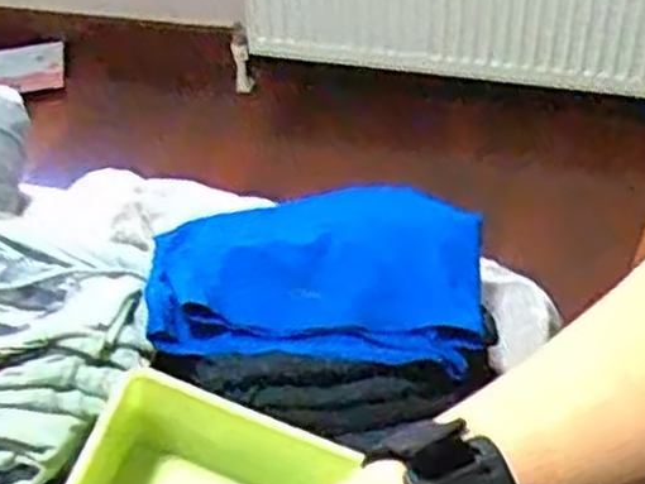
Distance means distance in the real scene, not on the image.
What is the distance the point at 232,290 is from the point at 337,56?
51.97 inches

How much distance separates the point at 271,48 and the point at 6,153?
1099 millimetres

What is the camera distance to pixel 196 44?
2084 millimetres

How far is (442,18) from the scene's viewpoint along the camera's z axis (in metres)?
2.249

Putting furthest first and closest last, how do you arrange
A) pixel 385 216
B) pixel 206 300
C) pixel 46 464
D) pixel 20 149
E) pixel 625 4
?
pixel 625 4 → pixel 20 149 → pixel 385 216 → pixel 206 300 → pixel 46 464

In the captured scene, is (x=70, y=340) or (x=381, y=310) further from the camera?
(x=381, y=310)

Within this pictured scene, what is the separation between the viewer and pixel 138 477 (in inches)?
32.94

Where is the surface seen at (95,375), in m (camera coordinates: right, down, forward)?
(-0.184, 0.109, 0.812)

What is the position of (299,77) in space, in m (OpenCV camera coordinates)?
(-0.048, -0.337, 2.083)

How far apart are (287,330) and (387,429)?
0.129 metres

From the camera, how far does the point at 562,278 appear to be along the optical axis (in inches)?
70.35

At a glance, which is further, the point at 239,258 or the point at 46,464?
the point at 239,258

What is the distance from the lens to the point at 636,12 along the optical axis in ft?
6.926

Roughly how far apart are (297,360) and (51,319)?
213 mm

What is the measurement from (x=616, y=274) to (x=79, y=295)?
3.954ft

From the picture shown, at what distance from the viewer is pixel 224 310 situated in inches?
34.45

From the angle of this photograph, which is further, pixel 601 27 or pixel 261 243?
pixel 601 27

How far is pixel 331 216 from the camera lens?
0.971 meters

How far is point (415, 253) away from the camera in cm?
95.0

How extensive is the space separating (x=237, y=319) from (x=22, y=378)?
18.8cm

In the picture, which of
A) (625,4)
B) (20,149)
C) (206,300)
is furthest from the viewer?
(625,4)

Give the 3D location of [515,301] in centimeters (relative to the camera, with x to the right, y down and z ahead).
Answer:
(21.8, 6.7, 113.7)

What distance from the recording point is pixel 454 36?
2218 mm
